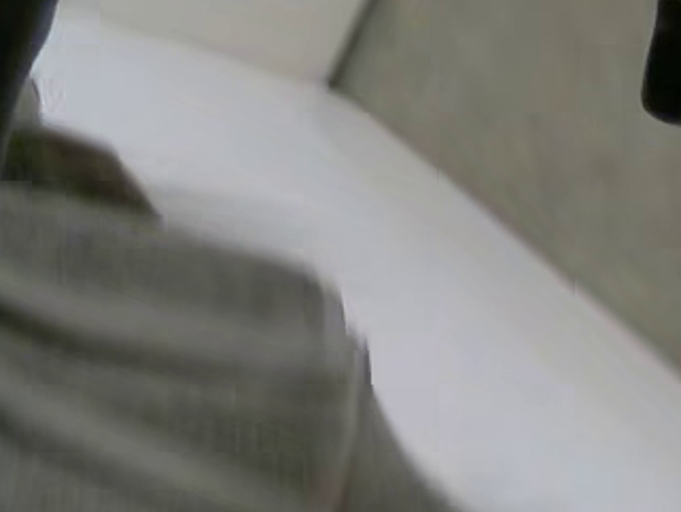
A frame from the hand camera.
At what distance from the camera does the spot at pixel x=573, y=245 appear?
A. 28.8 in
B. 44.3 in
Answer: A
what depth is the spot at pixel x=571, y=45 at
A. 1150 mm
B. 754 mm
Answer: B
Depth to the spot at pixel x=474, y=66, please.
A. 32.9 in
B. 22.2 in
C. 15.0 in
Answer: A
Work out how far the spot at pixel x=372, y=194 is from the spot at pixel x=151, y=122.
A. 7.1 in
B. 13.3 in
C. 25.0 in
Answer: A
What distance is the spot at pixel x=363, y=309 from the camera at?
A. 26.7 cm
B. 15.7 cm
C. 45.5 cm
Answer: C
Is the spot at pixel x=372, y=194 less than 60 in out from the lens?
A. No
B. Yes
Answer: B
